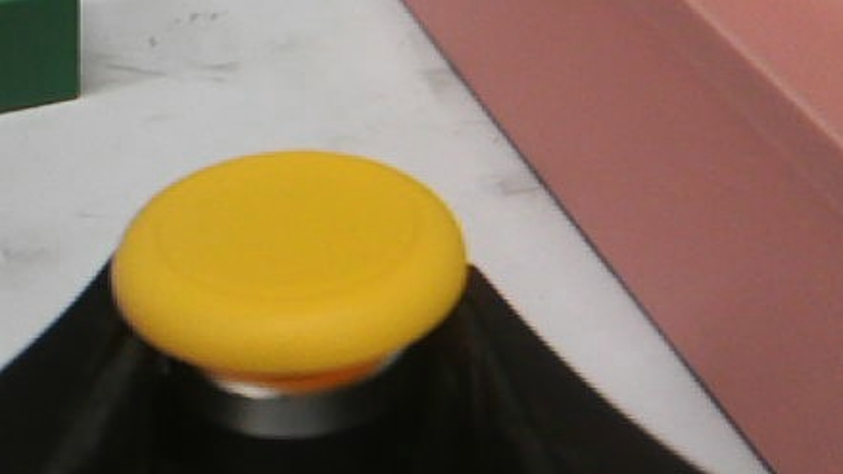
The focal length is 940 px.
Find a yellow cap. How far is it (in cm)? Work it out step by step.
Location: (277, 265)
Edge pixels: (114, 273), (463, 255)
Span in the image = √((463 - 114)² + (273 - 255)²) = 349 px
Physical span ≈ 3.6 cm
Depth = focal length × physical span / span in the image = 940 × 3.6 / 349 = 9.7 cm
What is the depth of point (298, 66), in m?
0.356
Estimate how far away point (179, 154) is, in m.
0.318
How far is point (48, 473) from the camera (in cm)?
6.7
